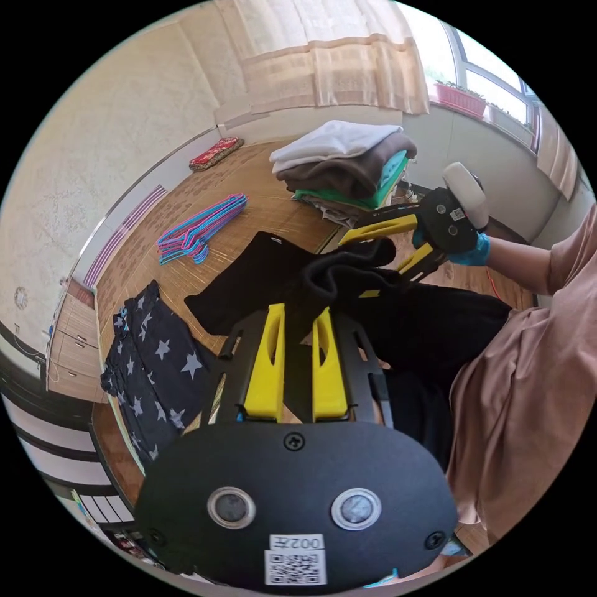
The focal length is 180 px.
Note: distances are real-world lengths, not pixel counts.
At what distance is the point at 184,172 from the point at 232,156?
21.66 inches

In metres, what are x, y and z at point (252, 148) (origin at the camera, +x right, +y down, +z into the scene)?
(-0.398, -1.251, 1.070)

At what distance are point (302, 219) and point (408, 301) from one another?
38.3cm

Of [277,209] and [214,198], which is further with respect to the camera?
[214,198]

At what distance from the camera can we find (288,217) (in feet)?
1.664

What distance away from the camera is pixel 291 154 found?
30.0 cm

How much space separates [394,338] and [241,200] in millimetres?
596

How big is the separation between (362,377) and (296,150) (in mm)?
420

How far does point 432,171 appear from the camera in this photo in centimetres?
88.9

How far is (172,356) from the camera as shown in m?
0.375

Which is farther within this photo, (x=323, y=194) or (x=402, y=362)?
(x=323, y=194)

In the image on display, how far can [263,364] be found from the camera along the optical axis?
78 mm

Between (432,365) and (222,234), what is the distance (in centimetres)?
66.8

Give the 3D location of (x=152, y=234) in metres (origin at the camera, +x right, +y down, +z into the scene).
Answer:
(-0.932, -0.429, 0.810)

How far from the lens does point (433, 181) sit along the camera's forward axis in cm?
94.7

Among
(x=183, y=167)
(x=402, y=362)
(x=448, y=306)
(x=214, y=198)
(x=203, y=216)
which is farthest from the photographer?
(x=183, y=167)

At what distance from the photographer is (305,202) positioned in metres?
0.531

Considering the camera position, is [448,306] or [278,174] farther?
[278,174]

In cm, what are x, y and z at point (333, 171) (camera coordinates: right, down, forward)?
(6.1, -24.4, 27.1)

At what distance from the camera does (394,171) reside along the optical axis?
0.317 m

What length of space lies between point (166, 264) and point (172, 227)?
323mm

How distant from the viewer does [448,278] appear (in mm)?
783

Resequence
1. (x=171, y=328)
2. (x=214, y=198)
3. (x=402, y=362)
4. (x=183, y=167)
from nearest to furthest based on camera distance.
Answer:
(x=402, y=362) → (x=171, y=328) → (x=214, y=198) → (x=183, y=167)
